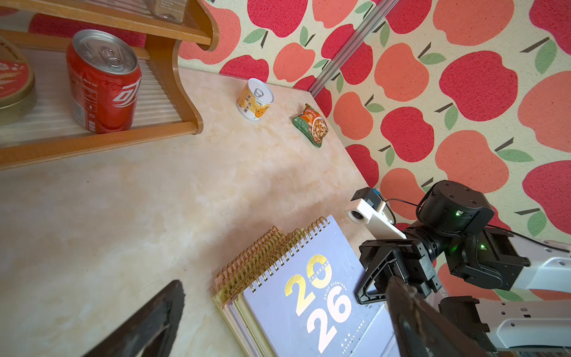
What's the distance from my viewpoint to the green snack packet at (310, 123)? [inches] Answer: 24.8 in
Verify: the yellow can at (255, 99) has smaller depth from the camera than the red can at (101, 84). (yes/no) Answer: No
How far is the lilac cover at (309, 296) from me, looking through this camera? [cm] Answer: 24.4 cm
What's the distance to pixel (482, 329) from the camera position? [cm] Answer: 37.8 cm
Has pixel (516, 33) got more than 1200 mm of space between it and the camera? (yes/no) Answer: No
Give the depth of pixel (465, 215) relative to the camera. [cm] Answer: 26.2 cm
